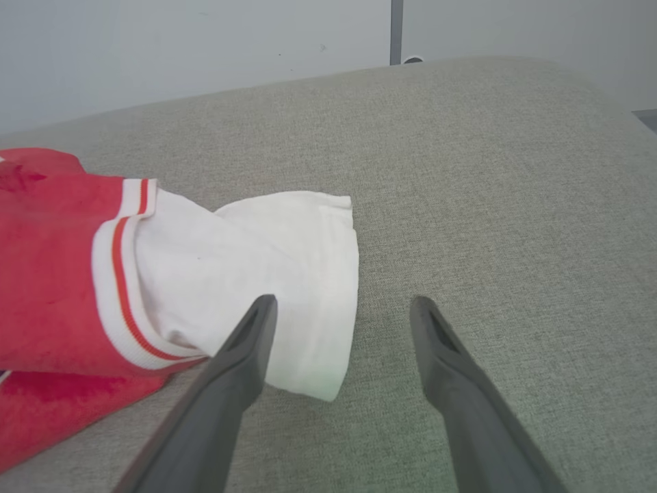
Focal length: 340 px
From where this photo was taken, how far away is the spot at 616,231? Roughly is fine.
Depth: 18 centimetres.
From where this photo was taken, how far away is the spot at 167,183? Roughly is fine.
Depth: 23 centimetres.
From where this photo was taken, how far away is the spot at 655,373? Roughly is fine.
Depth: 14 centimetres.
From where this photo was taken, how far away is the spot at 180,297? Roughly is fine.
Depth: 13 centimetres.
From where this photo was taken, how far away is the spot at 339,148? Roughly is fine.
Depth: 25 centimetres.
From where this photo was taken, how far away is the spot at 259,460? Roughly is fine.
Depth: 13 centimetres.
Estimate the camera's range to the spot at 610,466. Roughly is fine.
12 centimetres from the camera.
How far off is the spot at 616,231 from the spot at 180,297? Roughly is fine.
Somewhere around 23 centimetres.
